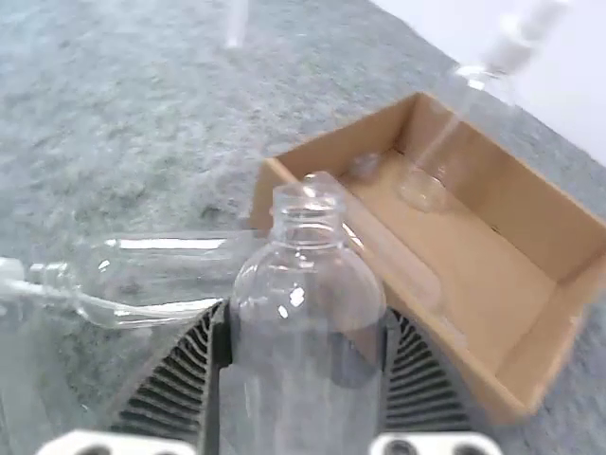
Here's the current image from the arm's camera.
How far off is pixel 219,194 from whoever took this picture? 26.6 centimeters
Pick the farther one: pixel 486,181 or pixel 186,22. Pixel 186,22
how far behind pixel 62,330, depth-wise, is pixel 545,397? 4.1 centimeters
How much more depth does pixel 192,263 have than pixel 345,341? 11.5 centimeters
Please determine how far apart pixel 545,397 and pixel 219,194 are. 21.9 centimeters
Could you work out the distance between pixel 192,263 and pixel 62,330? 6.7 centimeters
